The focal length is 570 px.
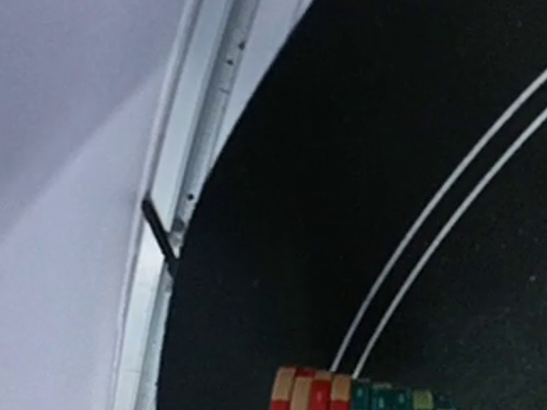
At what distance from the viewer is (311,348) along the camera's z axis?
0.13 m

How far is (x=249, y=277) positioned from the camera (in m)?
0.13

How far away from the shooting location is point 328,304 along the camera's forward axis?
0.12 meters

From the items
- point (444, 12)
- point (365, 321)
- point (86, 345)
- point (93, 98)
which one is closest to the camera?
point (444, 12)

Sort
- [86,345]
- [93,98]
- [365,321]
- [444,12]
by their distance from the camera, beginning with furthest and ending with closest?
1. [86,345]
2. [93,98]
3. [365,321]
4. [444,12]

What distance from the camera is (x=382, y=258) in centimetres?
11.7

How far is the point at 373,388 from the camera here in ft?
0.30

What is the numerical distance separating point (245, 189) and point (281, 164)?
10 millimetres

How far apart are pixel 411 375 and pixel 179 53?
118 mm

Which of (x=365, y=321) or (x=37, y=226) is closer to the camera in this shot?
(x=365, y=321)

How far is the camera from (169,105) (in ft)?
0.59

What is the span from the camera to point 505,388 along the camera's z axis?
0.12 m

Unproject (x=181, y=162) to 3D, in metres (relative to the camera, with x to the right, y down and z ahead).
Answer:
(-0.030, -0.014, 0.185)

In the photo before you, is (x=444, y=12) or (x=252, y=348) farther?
(x=252, y=348)

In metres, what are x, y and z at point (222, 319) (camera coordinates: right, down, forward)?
(-0.013, 0.028, 0.135)

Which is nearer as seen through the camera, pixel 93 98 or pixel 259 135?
pixel 259 135

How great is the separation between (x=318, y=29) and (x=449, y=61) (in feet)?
0.09

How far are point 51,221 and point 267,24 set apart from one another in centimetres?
8.8

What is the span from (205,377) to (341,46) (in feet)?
0.29

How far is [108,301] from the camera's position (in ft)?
0.67

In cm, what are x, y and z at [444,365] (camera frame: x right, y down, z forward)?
(3.8, 3.6, 12.0)

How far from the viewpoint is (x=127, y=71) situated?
16.3cm

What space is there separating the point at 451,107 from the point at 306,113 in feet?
0.10
